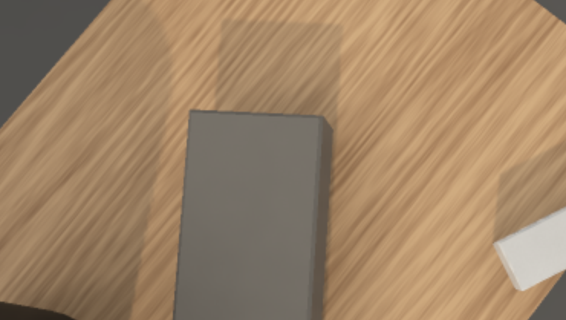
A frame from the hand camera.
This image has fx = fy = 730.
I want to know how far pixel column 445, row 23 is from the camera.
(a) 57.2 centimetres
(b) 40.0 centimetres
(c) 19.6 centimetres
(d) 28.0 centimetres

d

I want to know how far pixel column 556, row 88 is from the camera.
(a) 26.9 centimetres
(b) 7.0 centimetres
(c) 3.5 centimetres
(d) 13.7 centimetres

a

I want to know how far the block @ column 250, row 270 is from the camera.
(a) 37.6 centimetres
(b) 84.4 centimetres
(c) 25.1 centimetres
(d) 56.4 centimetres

c

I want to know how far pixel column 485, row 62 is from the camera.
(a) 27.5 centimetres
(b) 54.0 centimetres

a

